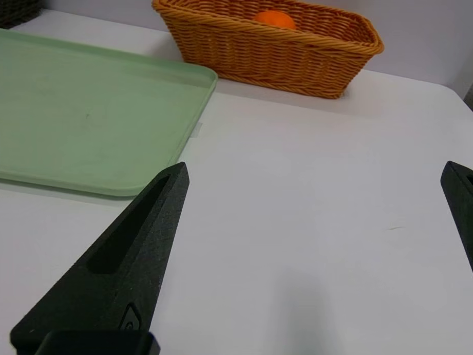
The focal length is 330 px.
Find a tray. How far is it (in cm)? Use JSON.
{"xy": [78, 113], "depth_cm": 33.7}
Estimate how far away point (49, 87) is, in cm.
36.6
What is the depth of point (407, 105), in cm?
50.5
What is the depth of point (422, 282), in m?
0.248
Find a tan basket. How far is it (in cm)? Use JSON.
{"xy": [306, 60], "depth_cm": 42.4}
